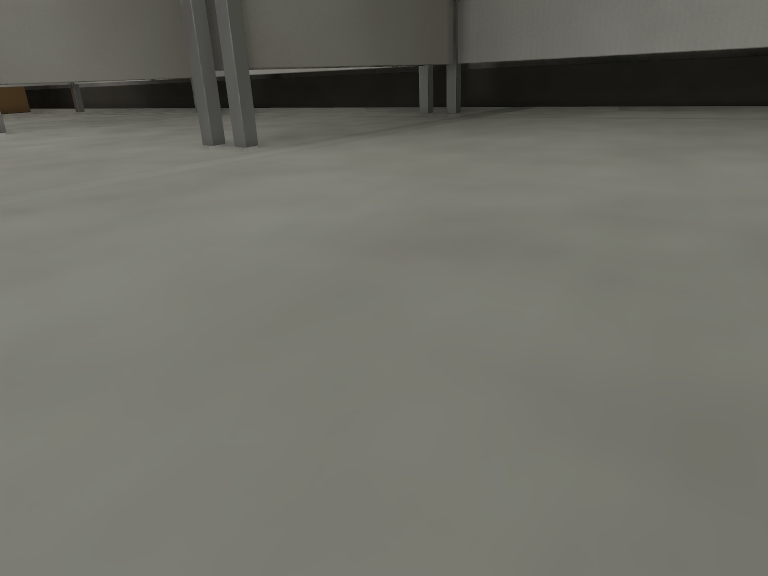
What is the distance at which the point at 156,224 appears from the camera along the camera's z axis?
0.351 meters

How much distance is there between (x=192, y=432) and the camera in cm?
14.0

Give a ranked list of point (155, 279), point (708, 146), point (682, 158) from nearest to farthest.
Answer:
1. point (155, 279)
2. point (682, 158)
3. point (708, 146)

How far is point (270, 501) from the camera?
116mm

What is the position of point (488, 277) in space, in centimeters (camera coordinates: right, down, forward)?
(4.6, -0.5, 23.6)

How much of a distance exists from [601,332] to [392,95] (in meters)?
1.424

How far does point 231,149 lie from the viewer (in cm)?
72.5

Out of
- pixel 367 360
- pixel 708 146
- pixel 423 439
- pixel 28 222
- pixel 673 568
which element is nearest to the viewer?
pixel 673 568

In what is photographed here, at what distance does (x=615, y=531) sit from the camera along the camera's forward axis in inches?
4.12

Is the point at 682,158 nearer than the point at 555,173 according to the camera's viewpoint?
No

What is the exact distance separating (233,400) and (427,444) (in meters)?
0.058

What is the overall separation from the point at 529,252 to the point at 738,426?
143 millimetres

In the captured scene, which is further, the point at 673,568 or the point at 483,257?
the point at 483,257

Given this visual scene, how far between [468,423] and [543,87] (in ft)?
4.179

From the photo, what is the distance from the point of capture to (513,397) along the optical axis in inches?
5.86

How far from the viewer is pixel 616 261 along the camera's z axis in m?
0.249

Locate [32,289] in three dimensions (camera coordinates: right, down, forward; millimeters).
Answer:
(-160, 1, 246)

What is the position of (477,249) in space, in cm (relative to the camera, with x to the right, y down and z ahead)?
(4.7, -1.9, 27.4)

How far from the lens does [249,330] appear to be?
0.642 ft

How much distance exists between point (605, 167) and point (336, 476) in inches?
17.28

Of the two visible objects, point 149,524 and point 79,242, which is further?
point 79,242

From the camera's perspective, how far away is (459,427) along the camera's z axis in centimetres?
13.7

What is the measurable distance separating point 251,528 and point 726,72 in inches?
49.49
